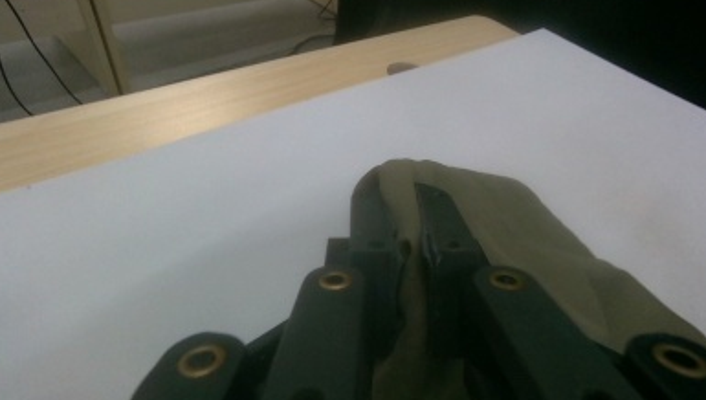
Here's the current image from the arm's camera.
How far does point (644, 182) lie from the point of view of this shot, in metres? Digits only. 0.335
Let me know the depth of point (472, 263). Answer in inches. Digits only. 3.2
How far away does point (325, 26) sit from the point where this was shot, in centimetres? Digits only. 194.8
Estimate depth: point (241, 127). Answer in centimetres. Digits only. 30.2
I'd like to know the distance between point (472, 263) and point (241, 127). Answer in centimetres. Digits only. 25.6
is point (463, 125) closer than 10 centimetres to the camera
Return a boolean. false
